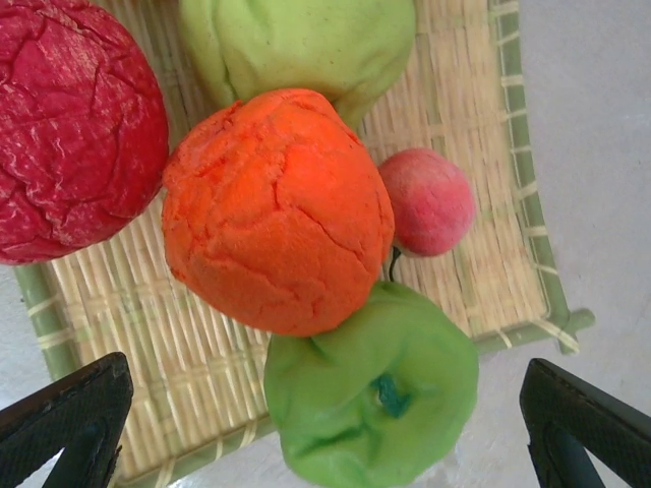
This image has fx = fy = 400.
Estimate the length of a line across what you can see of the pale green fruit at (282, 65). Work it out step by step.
True size ≈ 6.0 cm
Opposite edges: (195, 65), (405, 65)
Size in the image = 405 − 195 = 210 px
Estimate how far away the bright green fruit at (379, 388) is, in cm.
11.7
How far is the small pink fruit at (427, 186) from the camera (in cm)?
14.7
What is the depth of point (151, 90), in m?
0.097
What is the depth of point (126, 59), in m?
0.091
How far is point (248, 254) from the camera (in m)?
0.083
